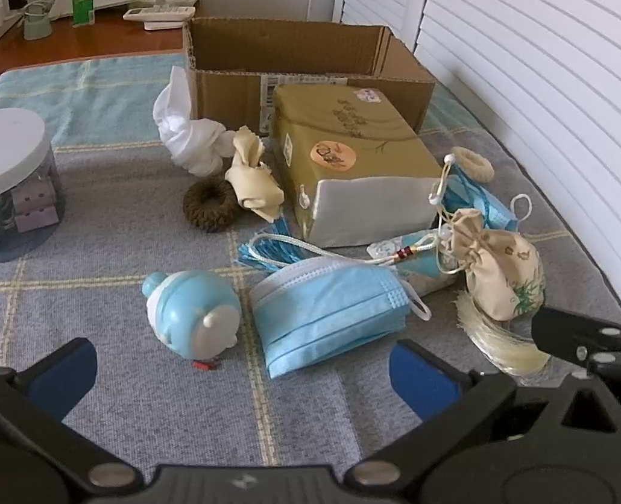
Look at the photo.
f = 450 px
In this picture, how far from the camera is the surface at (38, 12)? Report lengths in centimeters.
63.6

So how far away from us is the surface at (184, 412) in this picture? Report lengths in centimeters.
21.3

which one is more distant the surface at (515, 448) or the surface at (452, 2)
surface at (452, 2)

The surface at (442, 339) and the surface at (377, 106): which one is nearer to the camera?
surface at (442, 339)

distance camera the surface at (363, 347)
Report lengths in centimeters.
25.6

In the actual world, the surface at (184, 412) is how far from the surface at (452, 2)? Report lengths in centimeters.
57.0

